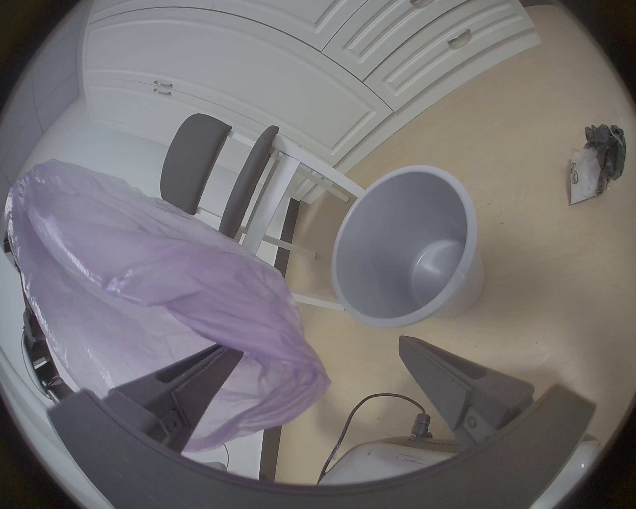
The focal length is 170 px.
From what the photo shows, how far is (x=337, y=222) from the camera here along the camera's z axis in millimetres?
815

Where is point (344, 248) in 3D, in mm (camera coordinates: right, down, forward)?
(50, -12, 318)

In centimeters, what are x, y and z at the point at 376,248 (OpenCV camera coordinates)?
(12.1, -1.5, 34.9)

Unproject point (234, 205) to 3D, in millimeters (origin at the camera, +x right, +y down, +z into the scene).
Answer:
(-167, -97, 312)

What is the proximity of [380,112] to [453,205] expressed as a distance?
2.072ft

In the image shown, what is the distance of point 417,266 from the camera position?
39.4 centimetres

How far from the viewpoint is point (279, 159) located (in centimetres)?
31.9

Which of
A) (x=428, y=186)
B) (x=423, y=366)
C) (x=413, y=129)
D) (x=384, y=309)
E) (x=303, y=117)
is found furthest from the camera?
(x=303, y=117)

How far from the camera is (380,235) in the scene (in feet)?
1.12

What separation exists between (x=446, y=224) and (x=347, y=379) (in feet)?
1.65

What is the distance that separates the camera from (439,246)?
352mm

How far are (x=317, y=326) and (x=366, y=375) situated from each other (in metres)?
0.31

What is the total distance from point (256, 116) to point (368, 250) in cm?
77.0

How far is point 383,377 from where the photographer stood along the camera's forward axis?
0.37 metres

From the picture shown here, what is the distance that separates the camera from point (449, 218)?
0.24 m

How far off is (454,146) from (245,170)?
1.881 ft

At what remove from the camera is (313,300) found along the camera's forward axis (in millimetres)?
518

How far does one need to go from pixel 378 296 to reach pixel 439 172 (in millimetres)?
230

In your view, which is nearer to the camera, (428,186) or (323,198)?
(428,186)

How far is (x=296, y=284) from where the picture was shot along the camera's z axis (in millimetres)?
972

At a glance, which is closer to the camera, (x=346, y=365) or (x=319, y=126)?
(x=346, y=365)

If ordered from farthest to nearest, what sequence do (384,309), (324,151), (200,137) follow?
1. (324,151)
2. (200,137)
3. (384,309)
